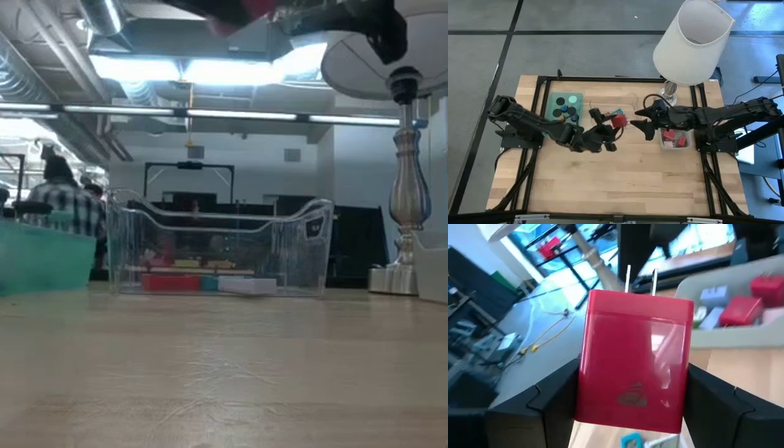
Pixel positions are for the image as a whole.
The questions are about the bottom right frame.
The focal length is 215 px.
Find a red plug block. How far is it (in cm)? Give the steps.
Position in the image: (634, 365)
Opposite edges: (626, 427), (642, 295)
Span in pixels = √((642 - 626)² + (427 - 295)²) = 133 px
Physical span ≈ 5.5 cm
Depth = focal length · physical span / span in pixels = 215 · 5.5 / 133 = 8.9 cm
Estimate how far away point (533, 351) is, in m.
2.91
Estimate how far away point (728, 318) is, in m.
0.36
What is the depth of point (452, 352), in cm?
270.6
